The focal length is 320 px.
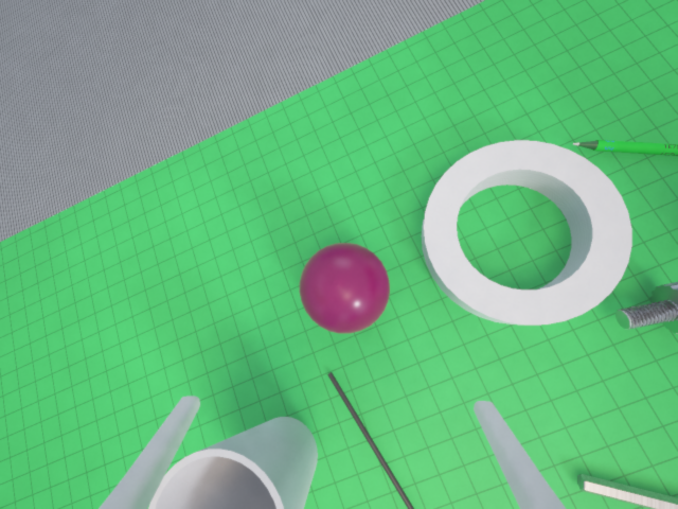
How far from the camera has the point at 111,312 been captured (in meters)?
0.264

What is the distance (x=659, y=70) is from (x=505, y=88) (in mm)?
99

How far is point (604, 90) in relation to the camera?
228 mm

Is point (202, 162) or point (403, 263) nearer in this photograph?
point (403, 263)

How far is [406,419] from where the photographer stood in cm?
21.0

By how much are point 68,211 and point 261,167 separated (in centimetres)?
18.5

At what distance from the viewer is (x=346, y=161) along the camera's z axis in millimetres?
253

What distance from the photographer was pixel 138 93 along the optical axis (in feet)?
4.923

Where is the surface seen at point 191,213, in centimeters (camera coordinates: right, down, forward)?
(-12.2, -3.4, 26.9)

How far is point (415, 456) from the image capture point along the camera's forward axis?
20.5cm

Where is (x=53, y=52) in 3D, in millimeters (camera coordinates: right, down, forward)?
(-1457, -1030, 1657)

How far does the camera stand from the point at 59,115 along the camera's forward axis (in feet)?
5.128

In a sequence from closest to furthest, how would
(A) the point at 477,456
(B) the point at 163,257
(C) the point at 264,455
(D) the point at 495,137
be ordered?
(C) the point at 264,455, (A) the point at 477,456, (D) the point at 495,137, (B) the point at 163,257

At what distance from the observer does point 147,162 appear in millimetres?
1413

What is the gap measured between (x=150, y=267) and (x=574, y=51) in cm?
36.4

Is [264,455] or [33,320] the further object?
[33,320]

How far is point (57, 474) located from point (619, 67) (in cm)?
50.7
